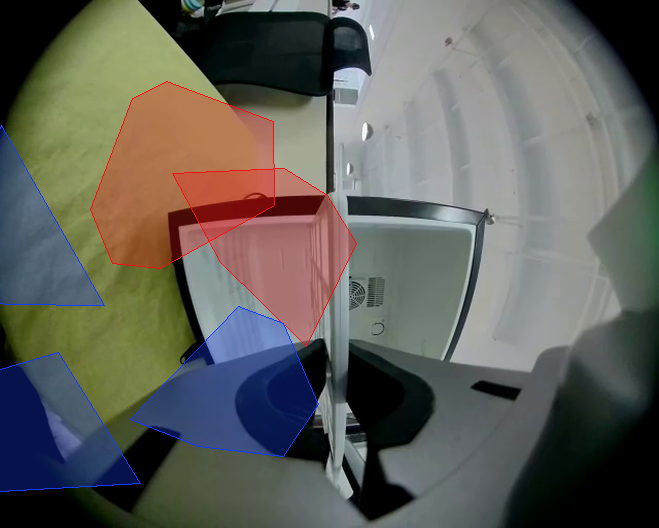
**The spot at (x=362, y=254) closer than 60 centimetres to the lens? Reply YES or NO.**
YES

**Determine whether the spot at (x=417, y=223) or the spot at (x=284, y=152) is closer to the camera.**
the spot at (x=417, y=223)

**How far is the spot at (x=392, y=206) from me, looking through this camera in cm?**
approx. 16.8 centimetres

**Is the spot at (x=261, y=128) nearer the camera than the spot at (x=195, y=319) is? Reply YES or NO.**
NO

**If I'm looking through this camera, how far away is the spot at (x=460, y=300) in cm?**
approx. 21.0 centimetres

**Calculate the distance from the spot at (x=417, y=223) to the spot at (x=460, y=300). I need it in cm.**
approx. 16.0 centimetres

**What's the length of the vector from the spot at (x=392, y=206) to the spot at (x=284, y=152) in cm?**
approx. 51.0 centimetres

